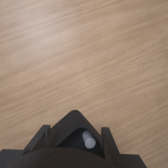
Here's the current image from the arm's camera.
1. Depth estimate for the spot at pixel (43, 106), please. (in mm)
236 mm
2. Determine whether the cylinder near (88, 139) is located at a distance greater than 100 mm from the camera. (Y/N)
Y
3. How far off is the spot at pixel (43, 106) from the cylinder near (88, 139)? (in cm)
10.9 cm
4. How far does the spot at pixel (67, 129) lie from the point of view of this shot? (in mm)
180 mm
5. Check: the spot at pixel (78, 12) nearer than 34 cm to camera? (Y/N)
Y
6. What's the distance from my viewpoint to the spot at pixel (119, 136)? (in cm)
27.3 cm
